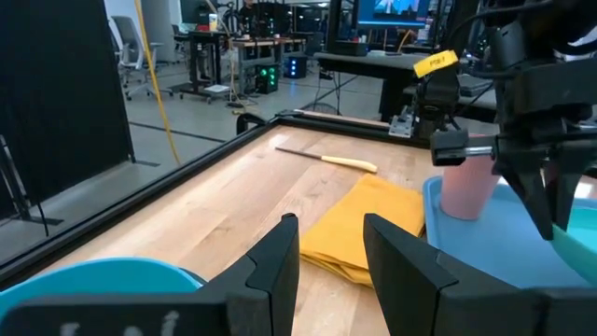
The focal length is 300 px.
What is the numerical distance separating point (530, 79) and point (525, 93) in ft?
0.036

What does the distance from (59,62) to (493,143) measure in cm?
228.7

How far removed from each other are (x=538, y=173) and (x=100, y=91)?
245.5 centimetres

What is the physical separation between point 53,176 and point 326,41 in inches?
73.97

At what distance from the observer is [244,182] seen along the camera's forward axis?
0.499m

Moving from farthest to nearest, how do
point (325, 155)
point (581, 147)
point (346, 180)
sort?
point (325, 155)
point (346, 180)
point (581, 147)

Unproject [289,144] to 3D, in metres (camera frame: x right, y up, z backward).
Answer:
(-0.025, 0.059, -0.670)

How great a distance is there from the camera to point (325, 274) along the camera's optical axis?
1.055 ft

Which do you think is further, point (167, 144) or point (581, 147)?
point (167, 144)

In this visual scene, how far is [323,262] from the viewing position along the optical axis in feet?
1.076

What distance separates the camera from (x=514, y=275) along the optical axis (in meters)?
0.333

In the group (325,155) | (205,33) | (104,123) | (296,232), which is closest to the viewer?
(296,232)

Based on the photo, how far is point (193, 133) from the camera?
10.362 ft

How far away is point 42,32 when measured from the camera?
1.668 metres

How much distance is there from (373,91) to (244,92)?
6.837 ft

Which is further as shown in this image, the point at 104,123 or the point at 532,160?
the point at 104,123

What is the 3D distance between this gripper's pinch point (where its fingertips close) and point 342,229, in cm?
27.4

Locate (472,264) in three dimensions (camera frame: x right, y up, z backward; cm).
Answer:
(19.8, -10.8, -34.6)

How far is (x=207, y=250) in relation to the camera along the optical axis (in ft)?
1.132

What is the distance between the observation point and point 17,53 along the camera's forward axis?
1.589m

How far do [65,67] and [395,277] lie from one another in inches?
92.72

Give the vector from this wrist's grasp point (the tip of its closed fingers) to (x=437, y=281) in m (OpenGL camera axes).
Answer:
(0.017, -0.003, 0.049)

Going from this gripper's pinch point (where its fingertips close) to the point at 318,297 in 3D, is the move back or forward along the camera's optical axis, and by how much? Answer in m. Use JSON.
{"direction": "forward", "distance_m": 0.184}

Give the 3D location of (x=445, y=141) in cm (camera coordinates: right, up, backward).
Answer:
(13.8, 2.8, -28.7)

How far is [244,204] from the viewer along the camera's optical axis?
0.437 meters

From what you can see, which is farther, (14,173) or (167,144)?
(167,144)

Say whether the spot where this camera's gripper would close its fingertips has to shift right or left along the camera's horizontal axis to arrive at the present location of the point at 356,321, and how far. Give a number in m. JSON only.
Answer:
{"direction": "right", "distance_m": 0.040}
